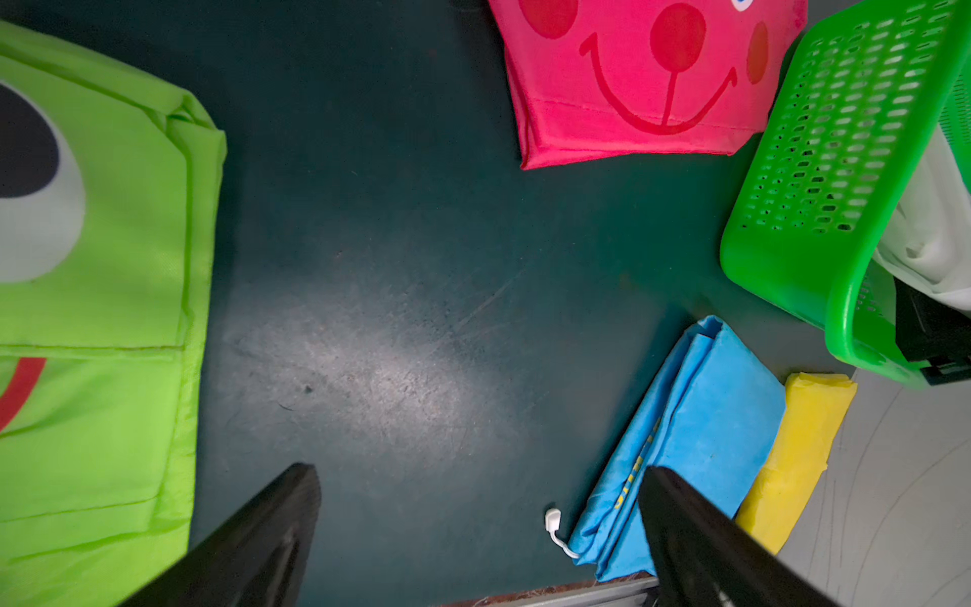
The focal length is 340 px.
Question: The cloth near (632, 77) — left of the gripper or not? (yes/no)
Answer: no

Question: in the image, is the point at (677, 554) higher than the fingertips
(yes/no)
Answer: no

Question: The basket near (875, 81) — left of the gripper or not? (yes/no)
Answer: no

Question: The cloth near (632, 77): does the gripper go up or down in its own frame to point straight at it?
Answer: up

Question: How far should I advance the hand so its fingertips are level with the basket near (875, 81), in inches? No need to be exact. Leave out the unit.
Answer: 7

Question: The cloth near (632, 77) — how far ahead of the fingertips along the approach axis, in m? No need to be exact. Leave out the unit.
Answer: 0.15

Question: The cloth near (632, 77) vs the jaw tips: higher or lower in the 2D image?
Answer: higher

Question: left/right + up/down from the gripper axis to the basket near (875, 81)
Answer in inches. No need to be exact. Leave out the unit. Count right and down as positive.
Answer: (10, -4)

